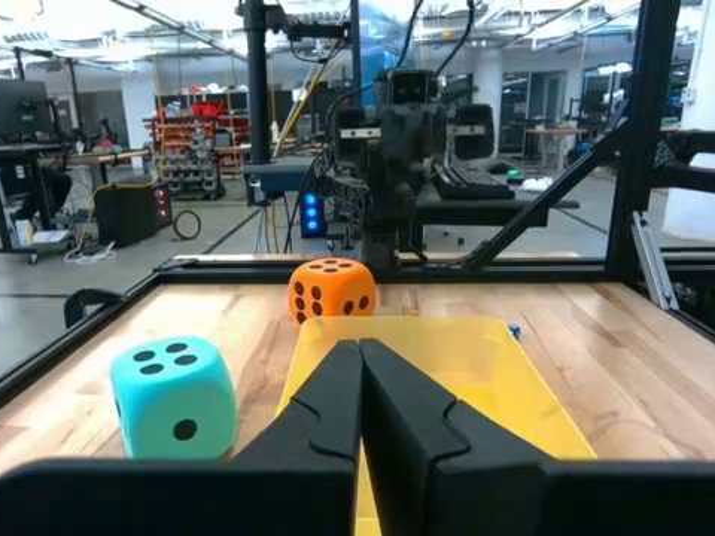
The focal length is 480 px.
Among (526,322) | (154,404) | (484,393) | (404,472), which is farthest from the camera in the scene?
(526,322)

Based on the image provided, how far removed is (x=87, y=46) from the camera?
5.006 m

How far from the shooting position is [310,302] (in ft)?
1.887

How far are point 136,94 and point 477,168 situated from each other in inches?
198.30

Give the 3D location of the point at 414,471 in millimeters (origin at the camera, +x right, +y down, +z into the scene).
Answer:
(8, 28, 67)

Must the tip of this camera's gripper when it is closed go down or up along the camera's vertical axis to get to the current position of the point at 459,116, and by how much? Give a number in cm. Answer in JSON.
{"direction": "up", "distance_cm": 20.1}

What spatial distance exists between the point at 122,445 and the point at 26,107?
14.679 ft

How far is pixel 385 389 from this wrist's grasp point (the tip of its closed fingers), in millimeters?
29

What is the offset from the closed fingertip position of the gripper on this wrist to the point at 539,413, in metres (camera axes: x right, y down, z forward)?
(0.127, 0.082, 0.239)

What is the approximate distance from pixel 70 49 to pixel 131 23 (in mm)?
747

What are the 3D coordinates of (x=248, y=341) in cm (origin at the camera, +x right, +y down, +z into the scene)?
(-13.3, 8.9, 57.5)

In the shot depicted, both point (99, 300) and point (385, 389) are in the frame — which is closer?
point (385, 389)

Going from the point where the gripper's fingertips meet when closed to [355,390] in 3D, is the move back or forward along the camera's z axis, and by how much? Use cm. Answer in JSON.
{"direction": "back", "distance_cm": 3.1}

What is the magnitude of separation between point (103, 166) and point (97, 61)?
1.183 meters

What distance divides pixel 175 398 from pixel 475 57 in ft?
17.419

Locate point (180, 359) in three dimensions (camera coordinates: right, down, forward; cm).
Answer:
(-13.5, 7.0, 35.6)

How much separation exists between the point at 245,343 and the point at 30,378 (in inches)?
9.05

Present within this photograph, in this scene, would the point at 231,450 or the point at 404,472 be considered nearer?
the point at 404,472

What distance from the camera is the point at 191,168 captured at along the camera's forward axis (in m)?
5.405

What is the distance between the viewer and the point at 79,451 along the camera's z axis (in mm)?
372

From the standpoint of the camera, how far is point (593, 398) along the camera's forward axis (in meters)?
0.452

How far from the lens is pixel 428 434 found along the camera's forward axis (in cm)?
6.6

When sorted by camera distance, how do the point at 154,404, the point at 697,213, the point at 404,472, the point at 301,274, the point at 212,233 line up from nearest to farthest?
the point at 404,472, the point at 154,404, the point at 301,274, the point at 697,213, the point at 212,233

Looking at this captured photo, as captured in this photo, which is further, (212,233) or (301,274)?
(212,233)

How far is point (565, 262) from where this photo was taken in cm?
80.3

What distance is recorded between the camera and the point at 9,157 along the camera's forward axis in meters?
3.691

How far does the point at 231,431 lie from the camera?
0.368 m
